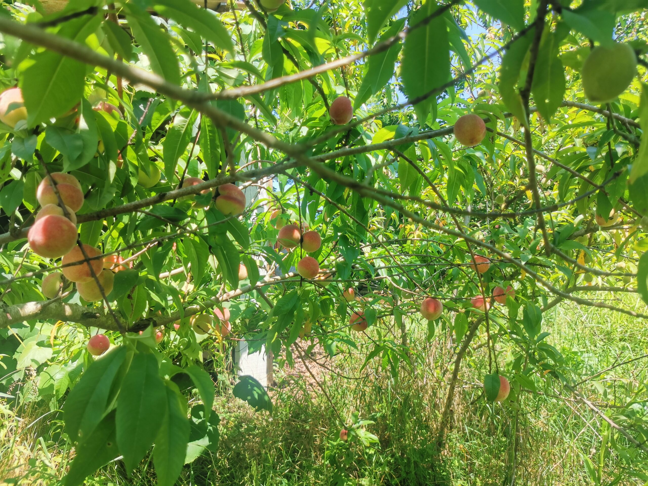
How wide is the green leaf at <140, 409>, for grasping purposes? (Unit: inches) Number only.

1.6

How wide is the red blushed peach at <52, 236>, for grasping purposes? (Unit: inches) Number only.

2.1

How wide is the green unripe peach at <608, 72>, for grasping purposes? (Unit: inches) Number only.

1.7

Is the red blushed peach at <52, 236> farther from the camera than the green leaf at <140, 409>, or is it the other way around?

red blushed peach

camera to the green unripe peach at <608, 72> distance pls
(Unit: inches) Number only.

15.4

